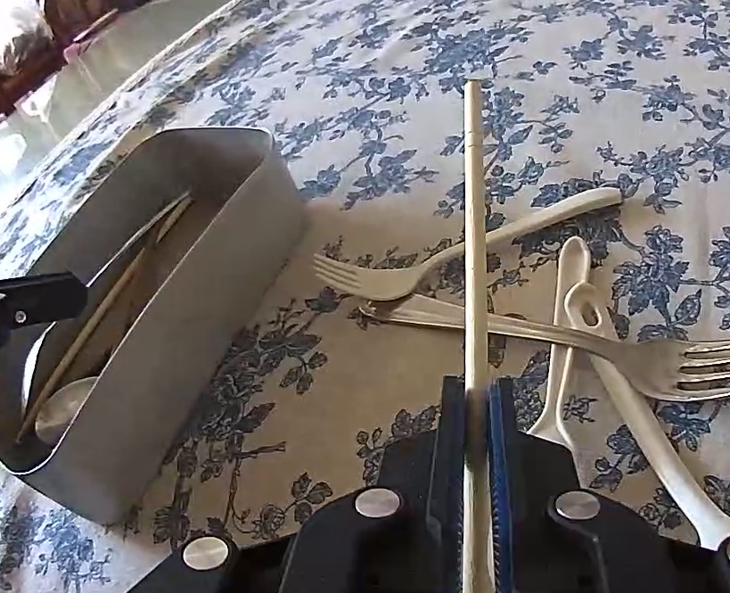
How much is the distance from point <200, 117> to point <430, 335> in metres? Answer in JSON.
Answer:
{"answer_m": 0.324}
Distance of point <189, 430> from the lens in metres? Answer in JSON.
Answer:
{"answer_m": 0.238}
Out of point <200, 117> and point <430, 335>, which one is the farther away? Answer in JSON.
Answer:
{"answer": "point <200, 117>"}
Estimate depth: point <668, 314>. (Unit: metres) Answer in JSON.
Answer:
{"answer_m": 0.198}
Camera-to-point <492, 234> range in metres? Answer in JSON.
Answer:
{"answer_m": 0.247}
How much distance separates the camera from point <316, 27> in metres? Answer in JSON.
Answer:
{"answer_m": 0.513}
